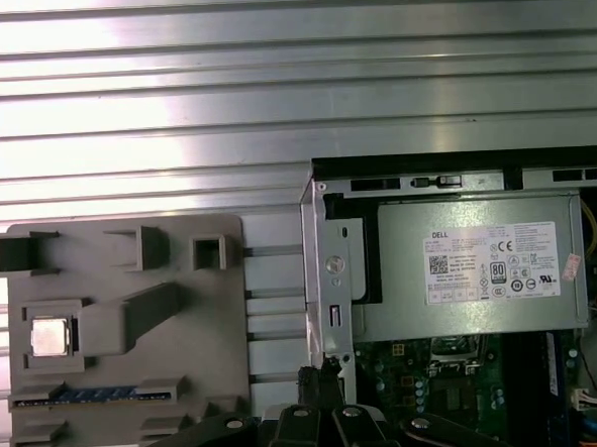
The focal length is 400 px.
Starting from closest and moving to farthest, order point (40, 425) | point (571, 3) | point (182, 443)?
point (182, 443) → point (40, 425) → point (571, 3)

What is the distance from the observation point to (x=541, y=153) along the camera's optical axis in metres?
0.22

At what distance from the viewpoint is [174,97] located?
0.39m

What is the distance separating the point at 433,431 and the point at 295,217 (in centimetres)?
29.3

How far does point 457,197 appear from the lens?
224 millimetres

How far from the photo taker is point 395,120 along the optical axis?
15.41 inches

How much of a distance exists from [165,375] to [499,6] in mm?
483

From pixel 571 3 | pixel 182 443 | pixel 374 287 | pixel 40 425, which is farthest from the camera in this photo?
pixel 571 3

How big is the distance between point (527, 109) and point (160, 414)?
45.8 centimetres

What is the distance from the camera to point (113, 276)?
14.55 inches

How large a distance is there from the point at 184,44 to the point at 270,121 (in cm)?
11.3

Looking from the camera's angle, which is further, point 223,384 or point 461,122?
point 461,122

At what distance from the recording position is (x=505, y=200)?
0.745 ft

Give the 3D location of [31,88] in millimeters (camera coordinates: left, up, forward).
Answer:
(259, 132, 383)

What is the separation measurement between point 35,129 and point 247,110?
206mm

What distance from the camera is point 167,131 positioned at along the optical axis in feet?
1.26

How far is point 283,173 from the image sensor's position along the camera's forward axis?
386 millimetres

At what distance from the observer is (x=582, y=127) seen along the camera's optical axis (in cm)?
39.6

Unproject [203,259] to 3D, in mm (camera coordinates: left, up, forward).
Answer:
(84, -32, 355)

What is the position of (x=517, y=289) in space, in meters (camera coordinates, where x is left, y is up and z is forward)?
(-0.124, -0.037, 0.226)

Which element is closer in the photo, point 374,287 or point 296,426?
point 296,426

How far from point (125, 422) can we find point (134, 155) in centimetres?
25.0
